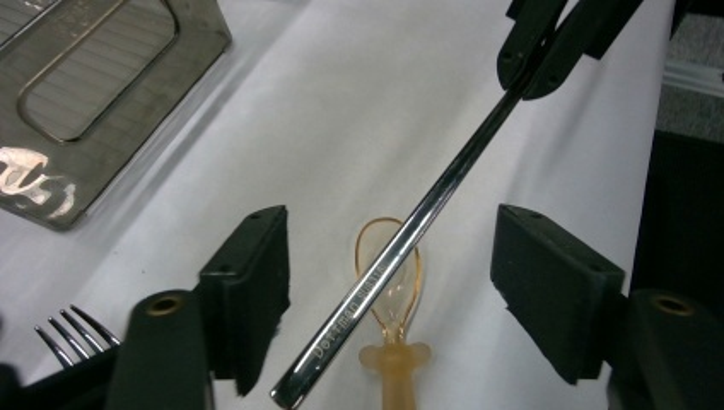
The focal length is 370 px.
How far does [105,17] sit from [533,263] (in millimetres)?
189

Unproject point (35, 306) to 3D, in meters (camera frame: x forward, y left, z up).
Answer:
(0.168, 0.149, -0.046)

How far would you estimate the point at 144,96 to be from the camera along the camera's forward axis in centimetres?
19.0

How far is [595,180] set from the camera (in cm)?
17.7

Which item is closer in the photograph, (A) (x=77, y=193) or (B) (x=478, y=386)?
(B) (x=478, y=386)

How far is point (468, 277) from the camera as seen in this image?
161 mm

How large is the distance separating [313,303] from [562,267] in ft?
0.365

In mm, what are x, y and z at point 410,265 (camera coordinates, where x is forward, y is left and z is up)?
(165, -22, -27)

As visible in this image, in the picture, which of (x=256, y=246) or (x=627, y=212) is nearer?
(x=256, y=246)

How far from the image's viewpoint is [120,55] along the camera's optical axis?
17.0 centimetres

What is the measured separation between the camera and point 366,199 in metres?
0.181

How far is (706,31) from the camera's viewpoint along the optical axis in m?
1.006

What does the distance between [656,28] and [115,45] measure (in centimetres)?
29.3

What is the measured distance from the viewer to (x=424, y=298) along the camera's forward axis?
15.8 cm

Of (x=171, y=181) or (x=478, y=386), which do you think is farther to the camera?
(x=171, y=181)

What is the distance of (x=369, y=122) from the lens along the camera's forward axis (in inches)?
7.93

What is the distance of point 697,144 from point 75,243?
0.334 metres

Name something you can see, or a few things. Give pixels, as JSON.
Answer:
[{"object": "steel handle", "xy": [410, 248]}]
